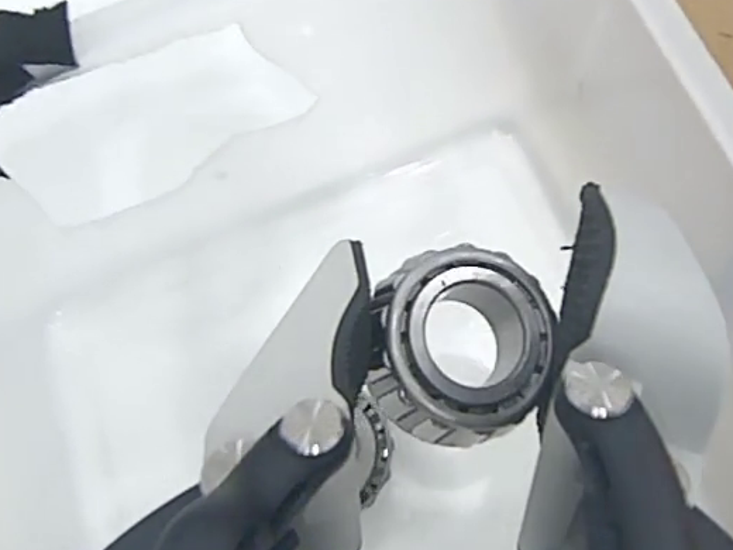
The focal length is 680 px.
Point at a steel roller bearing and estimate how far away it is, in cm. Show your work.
Pixel: (415, 394)
Endpoints: (455, 446), (469, 245)
Size in the image = √((469 − 455)² + (446 − 245)²) = 201 px
Physical size ≈ 3.5 cm
Depth = focal length × physical size ÷ size in the image = 680 × 3.5 ÷ 201 = 11.8 cm
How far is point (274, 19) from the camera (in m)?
0.151
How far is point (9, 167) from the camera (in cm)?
15.9
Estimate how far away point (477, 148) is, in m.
0.225
